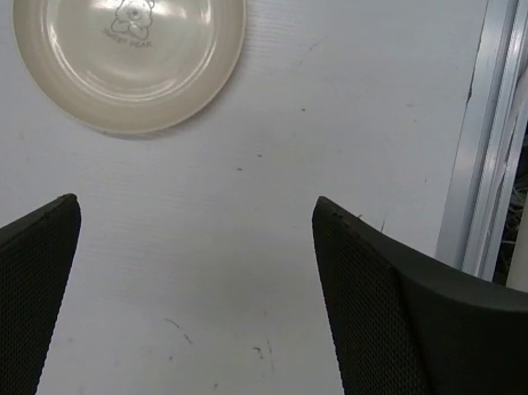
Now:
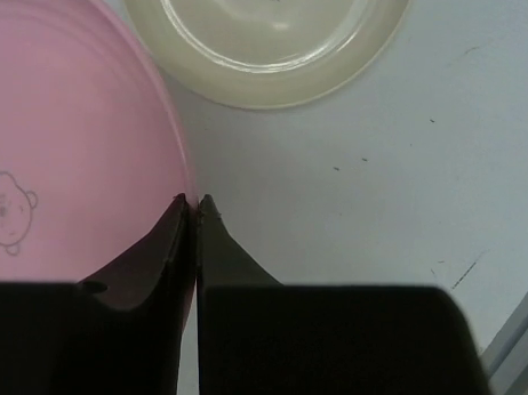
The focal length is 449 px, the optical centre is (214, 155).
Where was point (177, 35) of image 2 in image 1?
[81, 91]
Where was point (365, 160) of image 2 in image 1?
[259, 155]
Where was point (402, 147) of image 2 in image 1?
[286, 137]
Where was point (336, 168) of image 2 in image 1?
[238, 168]
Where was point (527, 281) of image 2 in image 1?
[434, 229]
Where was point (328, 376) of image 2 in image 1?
on the gripper
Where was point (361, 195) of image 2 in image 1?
[266, 187]
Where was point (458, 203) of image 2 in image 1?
[350, 173]
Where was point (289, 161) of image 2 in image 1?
[197, 172]
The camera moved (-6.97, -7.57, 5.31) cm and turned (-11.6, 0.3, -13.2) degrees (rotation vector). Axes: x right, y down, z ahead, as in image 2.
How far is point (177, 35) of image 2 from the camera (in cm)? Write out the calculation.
In image 1: (81, 91)
Lens distortion: small
Without the rotation = (81, 91) rotated by (11.6, -0.3, 13.2) degrees = (101, -37)
Shift in x = 101 − 177 = -76 px
Pixels from centre = 101 − 214 = -113 px
Depth = (focal length × move right − pixels from centre × move ahead) / shift = (449 × (-6.97) − (-113) × 5.31) / (-76) = (-3129.53 − (-600.03)) / (-76) = -2529.5 / (-76) = 33.3 cm
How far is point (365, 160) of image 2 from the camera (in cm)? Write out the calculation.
In image 1: (259, 155)
Lens distortion: small
Without the rotation = (259, 155) rotated by (11.6, -0.3, 13.2) degrees = (267, 74)
Shift in x = 267 − 365 = -98 px
Pixels from centre = 267 − 214 = 53 px
Depth = (focal length × move right − pixels from centre × move ahead) / shift = (449 × (-6.97) − 53 × 5.31) / (-98) = (-3129.53 − 281.43) / (-98) = -3410.96 / (-98) = 34.8 cm
